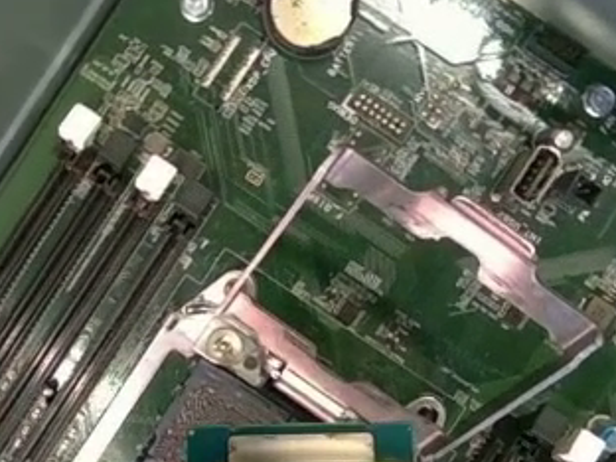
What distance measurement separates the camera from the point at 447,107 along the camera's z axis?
0.195m

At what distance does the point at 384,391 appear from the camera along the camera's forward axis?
0.626 feet

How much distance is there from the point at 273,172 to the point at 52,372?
7.3cm

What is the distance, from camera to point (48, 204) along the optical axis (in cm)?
18.4

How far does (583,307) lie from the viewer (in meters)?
0.197

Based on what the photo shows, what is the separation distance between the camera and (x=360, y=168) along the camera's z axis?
19.1 centimetres

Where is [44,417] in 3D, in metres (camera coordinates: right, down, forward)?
(-0.064, 0.045, 0.186)

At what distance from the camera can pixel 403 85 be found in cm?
19.4

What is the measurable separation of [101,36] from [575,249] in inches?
5.02

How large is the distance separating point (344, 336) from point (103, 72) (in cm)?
8.8

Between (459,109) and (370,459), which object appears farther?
(459,109)

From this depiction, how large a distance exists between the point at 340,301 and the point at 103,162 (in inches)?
2.58

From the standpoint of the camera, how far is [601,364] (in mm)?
197

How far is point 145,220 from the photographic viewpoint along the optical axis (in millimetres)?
185

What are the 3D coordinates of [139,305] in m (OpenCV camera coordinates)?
(-0.041, 0.018, 0.187)

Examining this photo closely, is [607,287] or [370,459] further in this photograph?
[607,287]

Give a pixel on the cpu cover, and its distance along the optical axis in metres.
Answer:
(453,231), 0.193 metres
